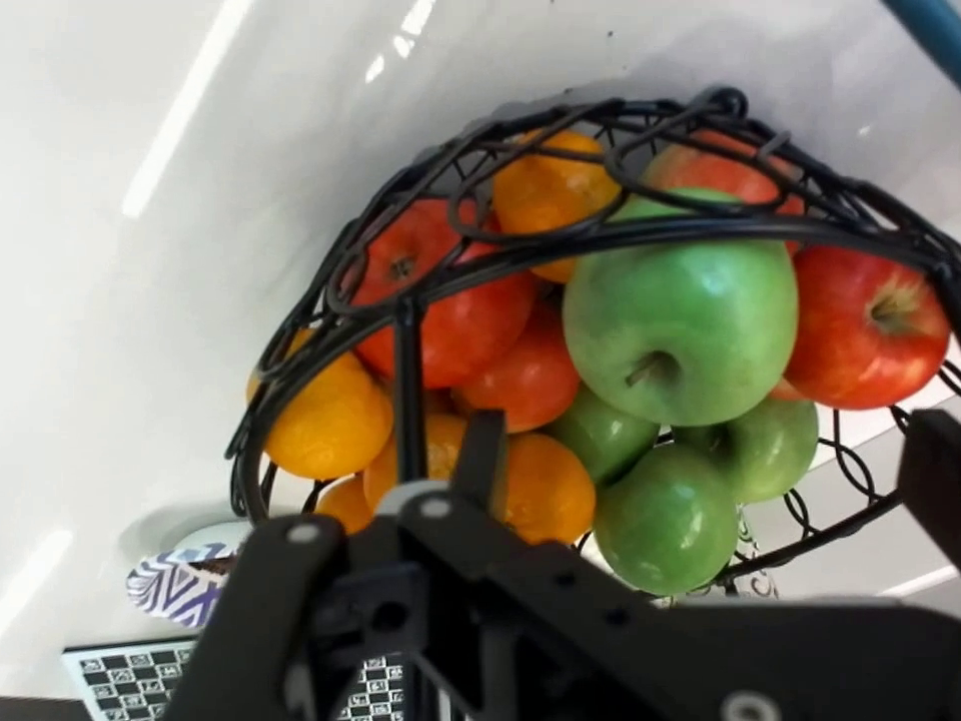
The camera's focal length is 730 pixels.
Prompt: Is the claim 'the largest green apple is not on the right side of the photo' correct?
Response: no

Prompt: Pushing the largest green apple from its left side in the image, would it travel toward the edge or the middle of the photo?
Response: the edge

